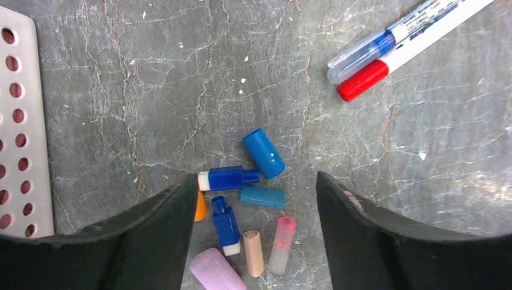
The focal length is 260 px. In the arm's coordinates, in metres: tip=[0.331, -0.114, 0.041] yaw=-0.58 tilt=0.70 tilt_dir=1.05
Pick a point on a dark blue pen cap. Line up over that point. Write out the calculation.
Dark blue pen cap: at (267, 159)
Spot straight below the gripper: (258, 169)
Offset right in the image ≈ 0.006 m
Offset up in the image ≈ 0.006 m
Image right, in the arm's axes = (cos(yaw), sin(yaw)) = (cos(-0.58), sin(-0.58)) = (0.836, -0.548)
Image up, in the arm's axes = (-sin(yaw), cos(yaw)) = (0.548, 0.836)
Move = offset right * image right + offset up * image up = 0.006 * (0.836, -0.548) + 0.006 * (0.548, 0.836) = (0.008, 0.002) m
Goal = tip + move = (0.331, -0.114) + (0.008, 0.002) = (0.339, -0.112) m
Length of the move = sqrt(0.008^2 + 0.002^2) = 0.008 m
Already lined up (within 0.02 m)? 0.008 < 0.02, so yes
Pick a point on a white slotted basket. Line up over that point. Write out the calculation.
White slotted basket: at (25, 193)
Spot straight below the gripper: (258, 169)
Offset right in the image ≈ -0.144 m
Offset up in the image ≈ -0.012 m
Image right, in the arm's axes = (cos(yaw), sin(yaw)) = (cos(-0.58), sin(-0.58)) = (0.836, -0.548)
Image up, in the arm's axes = (-sin(yaw), cos(yaw)) = (0.548, 0.836)
Move = offset right * image right + offset up * image up = -0.144 * (0.836, -0.548) + (-0.012) * (0.548, 0.836) = (-0.127, 0.069) m
Goal = tip + move = (0.331, -0.114) + (-0.127, 0.069) = (0.204, -0.045) m
Length of the move = sqrt((-0.127)^2 + 0.069^2) = 0.145 m
Already lined up (within 0.02 m)? 0.145 >= 0.02, so no
